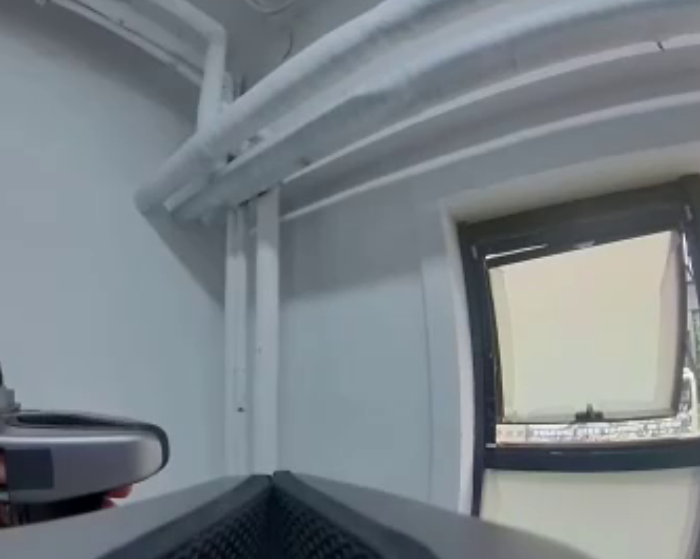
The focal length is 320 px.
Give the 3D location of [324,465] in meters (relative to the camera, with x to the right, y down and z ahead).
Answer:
(-0.071, 0.729, 1.133)

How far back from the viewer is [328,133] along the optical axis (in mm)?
1004

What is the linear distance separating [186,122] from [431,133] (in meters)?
1.335

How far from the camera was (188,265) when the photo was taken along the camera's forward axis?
1424 mm

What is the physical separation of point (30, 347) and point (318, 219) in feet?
4.125

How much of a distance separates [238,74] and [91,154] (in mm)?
1000

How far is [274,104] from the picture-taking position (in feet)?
2.806

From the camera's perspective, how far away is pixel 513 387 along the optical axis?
1.362m

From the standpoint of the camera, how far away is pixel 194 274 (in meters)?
1.447

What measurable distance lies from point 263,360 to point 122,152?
1184 millimetres

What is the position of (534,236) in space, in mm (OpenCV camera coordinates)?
(702, -171, 1198)

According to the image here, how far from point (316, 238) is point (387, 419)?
2.564ft

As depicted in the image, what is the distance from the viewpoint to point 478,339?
1.219 m

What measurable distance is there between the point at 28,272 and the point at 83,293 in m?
0.227

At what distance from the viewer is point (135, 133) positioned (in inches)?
50.87

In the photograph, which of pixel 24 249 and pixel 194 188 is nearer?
pixel 24 249

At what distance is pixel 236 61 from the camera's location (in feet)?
5.430

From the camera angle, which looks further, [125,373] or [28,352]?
[125,373]

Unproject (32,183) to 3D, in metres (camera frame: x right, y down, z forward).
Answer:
(-1.179, -0.427, 0.832)

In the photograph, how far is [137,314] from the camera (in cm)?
113.7

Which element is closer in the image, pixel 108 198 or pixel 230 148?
pixel 230 148
